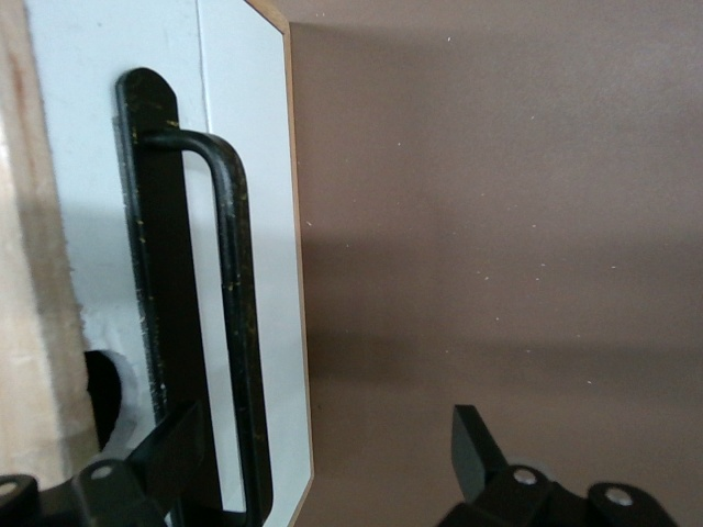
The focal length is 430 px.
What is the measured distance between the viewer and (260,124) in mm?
247

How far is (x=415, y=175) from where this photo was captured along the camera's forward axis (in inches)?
11.30

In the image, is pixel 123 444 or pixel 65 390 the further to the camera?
pixel 123 444

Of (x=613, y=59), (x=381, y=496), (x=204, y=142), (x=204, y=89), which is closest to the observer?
(x=204, y=142)

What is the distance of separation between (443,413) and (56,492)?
0.854 feet

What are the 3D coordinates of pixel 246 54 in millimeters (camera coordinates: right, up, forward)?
(-58, 115, 228)

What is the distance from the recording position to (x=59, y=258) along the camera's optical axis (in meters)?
0.117

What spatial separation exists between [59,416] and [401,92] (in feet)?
0.824

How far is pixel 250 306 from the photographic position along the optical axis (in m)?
0.155

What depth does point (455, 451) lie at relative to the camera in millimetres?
147

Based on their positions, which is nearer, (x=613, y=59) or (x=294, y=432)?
(x=613, y=59)

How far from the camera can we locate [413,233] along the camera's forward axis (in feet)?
0.967

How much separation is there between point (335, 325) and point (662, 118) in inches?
9.74

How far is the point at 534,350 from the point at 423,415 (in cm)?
9.5

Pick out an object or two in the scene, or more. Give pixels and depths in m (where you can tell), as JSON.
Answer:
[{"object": "black wire handle", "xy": [232, 329]}, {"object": "drawer", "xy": [248, 253], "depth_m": 0.152}]

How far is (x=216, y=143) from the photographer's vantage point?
0.143 metres

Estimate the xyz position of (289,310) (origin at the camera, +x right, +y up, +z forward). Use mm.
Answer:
(-45, -29, 293)

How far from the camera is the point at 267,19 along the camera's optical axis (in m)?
0.253
